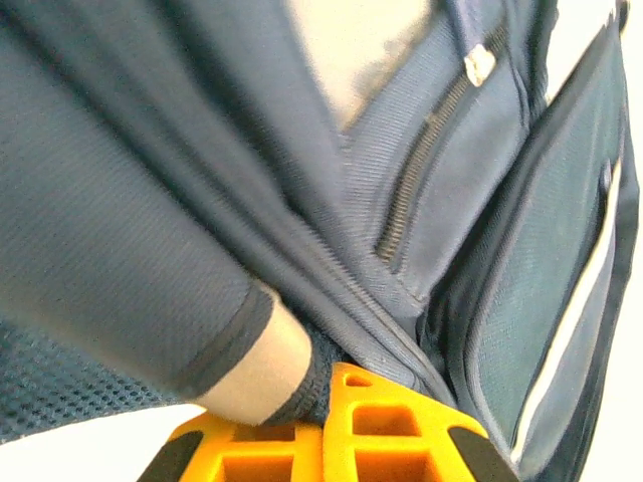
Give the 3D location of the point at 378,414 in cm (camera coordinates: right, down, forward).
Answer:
(1.1, 3.2, 7.2)

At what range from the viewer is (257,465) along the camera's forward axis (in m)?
0.060

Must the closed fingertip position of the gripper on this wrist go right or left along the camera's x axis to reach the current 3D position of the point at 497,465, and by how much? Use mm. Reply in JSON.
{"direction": "right", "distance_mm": 24}

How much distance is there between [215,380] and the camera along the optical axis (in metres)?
0.059

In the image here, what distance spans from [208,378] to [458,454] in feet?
0.125

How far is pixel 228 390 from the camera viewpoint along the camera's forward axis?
0.061m

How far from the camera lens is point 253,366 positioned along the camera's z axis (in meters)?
0.061

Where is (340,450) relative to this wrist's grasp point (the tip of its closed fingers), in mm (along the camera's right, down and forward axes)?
(3, -3, -36)

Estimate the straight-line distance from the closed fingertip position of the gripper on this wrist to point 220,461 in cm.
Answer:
3.9

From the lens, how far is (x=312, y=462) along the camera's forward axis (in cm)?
5.6

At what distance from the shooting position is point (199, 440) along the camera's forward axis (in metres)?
0.061

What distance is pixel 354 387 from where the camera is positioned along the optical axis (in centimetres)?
7.9

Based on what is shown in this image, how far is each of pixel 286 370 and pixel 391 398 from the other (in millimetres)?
22

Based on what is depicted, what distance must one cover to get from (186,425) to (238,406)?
1.1 cm

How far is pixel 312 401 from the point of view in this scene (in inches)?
2.77

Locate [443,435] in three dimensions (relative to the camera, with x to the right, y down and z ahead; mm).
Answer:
(20, 31, 60)

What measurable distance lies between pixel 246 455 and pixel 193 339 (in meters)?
0.019

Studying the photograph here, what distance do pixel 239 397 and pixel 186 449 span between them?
11 mm

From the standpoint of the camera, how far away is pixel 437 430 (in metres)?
0.062

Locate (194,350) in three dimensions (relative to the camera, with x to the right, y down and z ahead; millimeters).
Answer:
(-19, 17, 59)
